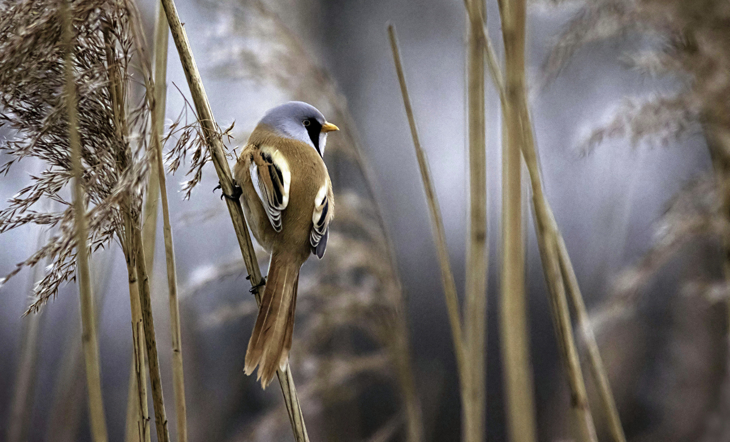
Input: So how far is the bearded tit at 284,217 from the vertical reed stalk at 434,211? Use m.
Output: 0.076 meters
Input: How far does the camera sit from the bearded tit? Use m.
Output: 0.315 meters
Input: What's the camera's distance to the vertical reed stalk at 434,211? Use m.
Output: 0.296 meters
Input: Quick check: how far is the point at 252,165 from the point at 236,70? Use m.
Output: 0.116 meters
Input: Report the point-to-point distance between the point at 302,185 and the point at 475,54. Use m.
Output: 0.111 meters
Input: Compare the depth of the point at 475,54 and the point at 252,165; which is closer to the camera?
Output: The point at 475,54
Input: Estimate the distance from the camera to the point at 302,185. Use m.
Output: 0.321 meters
